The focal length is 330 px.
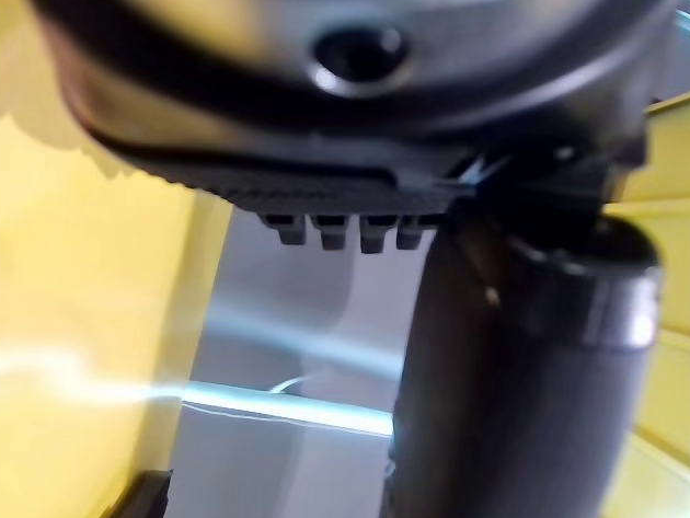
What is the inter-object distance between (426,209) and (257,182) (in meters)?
0.04

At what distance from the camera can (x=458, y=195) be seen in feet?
0.20

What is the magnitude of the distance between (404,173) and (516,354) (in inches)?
1.34

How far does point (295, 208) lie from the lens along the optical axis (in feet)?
0.27

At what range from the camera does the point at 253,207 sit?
82 mm

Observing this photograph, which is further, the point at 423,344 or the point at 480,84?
the point at 423,344

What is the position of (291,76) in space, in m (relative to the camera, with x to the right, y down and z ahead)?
(-0.007, -0.024, 0.046)

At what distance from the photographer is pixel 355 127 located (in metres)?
0.05

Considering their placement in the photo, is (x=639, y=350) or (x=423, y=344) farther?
(x=423, y=344)

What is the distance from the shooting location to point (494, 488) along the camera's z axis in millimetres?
56

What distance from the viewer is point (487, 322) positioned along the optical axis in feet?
0.17

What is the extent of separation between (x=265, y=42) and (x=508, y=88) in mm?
32

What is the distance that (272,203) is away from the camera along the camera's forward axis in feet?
0.25

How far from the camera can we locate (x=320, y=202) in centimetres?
7.7

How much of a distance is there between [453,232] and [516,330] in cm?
2.1

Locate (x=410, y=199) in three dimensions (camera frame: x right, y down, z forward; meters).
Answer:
(0.014, -0.012, 0.068)

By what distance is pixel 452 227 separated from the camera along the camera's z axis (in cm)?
6.2

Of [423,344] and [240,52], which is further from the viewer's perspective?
[423,344]

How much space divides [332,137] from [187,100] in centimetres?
2.0

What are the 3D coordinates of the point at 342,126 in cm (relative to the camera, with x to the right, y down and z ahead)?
(0.0, -1.8, 4.8)
